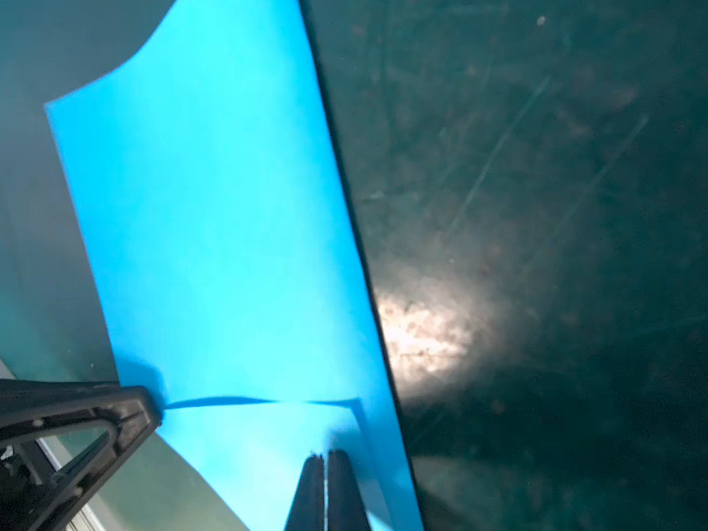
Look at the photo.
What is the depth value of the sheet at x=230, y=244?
10.2 cm
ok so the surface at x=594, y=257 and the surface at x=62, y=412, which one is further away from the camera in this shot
The surface at x=62, y=412
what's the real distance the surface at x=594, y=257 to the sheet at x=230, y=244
8.3 cm
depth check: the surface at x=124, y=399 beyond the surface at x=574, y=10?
Yes
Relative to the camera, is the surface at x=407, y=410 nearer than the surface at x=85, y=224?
Yes
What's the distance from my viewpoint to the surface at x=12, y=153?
18.8 cm
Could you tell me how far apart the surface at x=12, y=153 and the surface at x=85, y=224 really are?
9.7 cm
